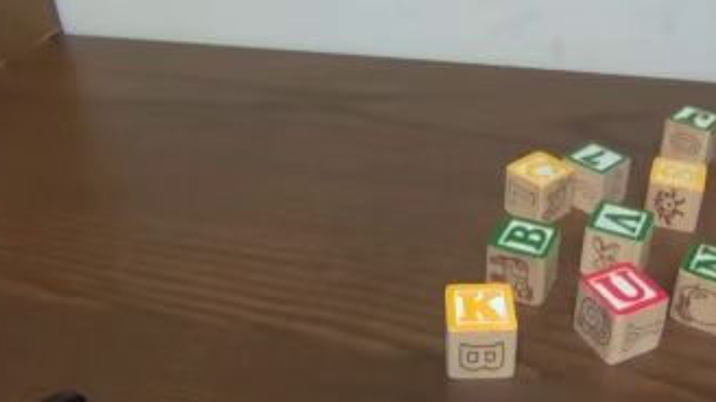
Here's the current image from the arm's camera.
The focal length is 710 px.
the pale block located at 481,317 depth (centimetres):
30.6
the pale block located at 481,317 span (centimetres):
4.1
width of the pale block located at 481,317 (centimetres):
2.9
